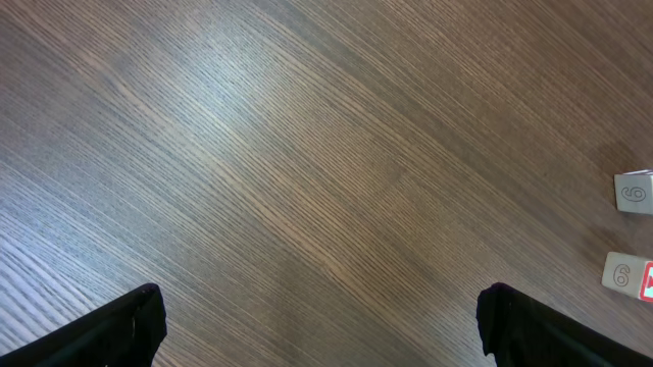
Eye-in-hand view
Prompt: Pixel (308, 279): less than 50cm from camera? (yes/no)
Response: yes

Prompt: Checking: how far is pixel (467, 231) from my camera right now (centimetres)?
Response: 26.0cm

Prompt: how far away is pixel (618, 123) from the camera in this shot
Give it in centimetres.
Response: 27.0cm

